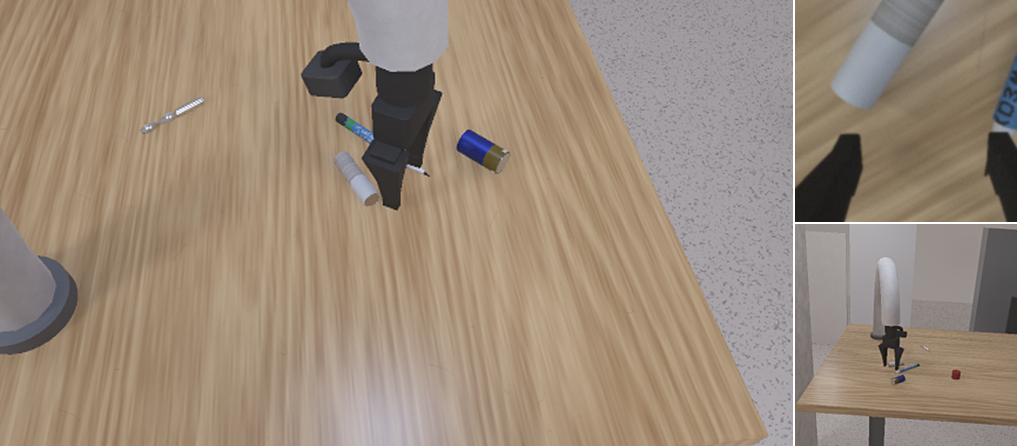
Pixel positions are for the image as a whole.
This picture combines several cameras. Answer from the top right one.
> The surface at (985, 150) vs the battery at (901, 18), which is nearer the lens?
The battery at (901, 18)
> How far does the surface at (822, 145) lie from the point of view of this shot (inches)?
5.5in
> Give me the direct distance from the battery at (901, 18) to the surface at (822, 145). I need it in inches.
2.7in
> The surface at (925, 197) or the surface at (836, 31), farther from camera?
The surface at (925, 197)
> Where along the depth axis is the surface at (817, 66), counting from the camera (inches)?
5.0in
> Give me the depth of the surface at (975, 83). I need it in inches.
5.0in
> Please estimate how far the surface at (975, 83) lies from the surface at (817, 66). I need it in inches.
2.5in
